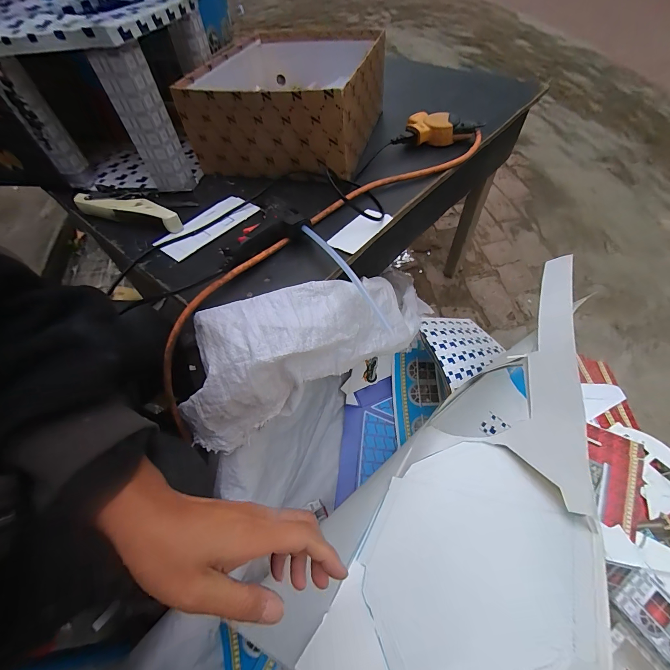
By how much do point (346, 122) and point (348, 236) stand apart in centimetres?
14.7

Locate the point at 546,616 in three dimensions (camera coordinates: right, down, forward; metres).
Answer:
(0.182, 0.242, 0.271)

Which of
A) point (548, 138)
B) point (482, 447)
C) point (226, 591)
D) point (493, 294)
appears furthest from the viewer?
point (548, 138)

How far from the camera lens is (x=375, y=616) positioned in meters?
0.328

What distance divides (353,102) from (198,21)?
274mm

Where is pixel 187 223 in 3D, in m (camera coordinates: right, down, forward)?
(-0.199, -0.151, 0.431)

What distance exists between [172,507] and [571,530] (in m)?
0.368

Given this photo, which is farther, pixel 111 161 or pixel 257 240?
pixel 111 161

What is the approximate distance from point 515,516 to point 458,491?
0.067m

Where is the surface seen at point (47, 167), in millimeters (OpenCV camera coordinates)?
(-414, -241, 463)

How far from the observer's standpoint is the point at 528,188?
46.75 inches

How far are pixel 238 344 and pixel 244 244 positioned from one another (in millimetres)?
121

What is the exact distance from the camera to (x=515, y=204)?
1171 millimetres

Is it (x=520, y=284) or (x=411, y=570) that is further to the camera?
(x=520, y=284)

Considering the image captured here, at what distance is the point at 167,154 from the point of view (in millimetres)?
434

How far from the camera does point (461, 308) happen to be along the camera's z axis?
37.07 inches

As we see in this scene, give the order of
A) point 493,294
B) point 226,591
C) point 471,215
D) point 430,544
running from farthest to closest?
point 493,294 → point 471,215 → point 430,544 → point 226,591

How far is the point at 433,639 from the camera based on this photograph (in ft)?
0.963

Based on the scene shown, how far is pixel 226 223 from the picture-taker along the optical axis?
1.406 ft

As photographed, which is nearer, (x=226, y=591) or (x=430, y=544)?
(x=226, y=591)

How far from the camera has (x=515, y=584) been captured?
30.3 centimetres

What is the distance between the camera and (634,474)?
2.069 feet

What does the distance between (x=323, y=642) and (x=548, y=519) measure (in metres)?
0.261
